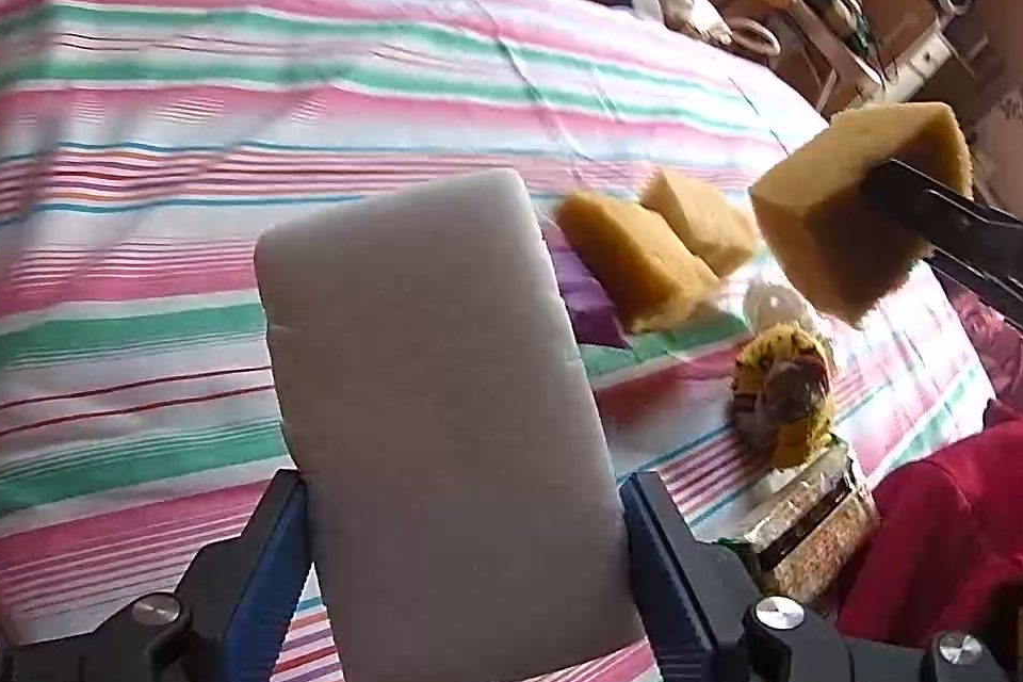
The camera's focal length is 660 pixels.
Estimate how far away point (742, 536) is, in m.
0.25
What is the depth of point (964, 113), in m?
2.12
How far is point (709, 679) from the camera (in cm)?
6.6
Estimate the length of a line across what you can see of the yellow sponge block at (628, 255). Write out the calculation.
Real size ≈ 7.9 cm
Opposite edges: (572, 195), (687, 318)
Size in pixels = √((687 - 572)² + (318 - 195)²) = 168 px
